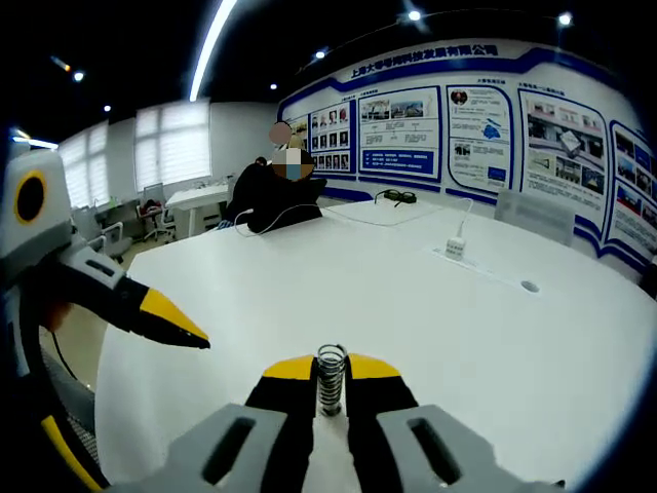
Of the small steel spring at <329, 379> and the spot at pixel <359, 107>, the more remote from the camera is the spot at pixel <359, 107>.
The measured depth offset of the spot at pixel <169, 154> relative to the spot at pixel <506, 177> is 62.9 inches.
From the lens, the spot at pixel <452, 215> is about 29.4 inches away.
